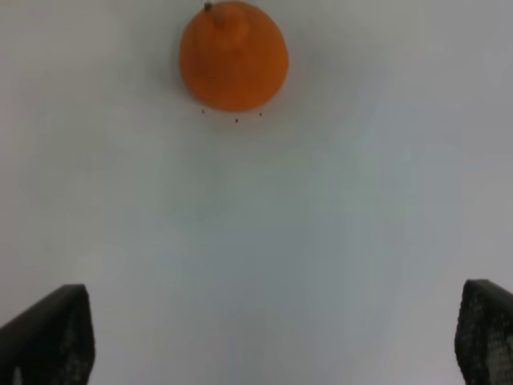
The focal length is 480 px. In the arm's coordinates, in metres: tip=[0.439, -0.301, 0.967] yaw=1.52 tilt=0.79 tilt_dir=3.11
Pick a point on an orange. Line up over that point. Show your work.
Orange: at (233, 56)
Going straight down, the gripper lands at: (268, 370)
Error right in the image ≈ -0.023 m
Error up in the image ≈ 0.208 m
Image right, in the arm's axes = (cos(yaw), sin(yaw)) = (cos(1.52), sin(1.52)) = (0.051, 0.999)
Image up, in the arm's axes = (-sin(yaw), cos(yaw)) = (-0.999, 0.051)
Move = error right × image right + error up × image up = -0.023 × (0.051, 0.999) + 0.208 × (-0.999, 0.051) = (-0.209, -0.012) m
New position = tip + move = (0.439, -0.301) + (-0.209, -0.012) = (0.230, -0.313) m
Length of the move = √((-0.209)² + (-0.012)²) = 0.209 m
Lined up before the move (within 0.02 m)? 0.209 ≥ 0.02, so no
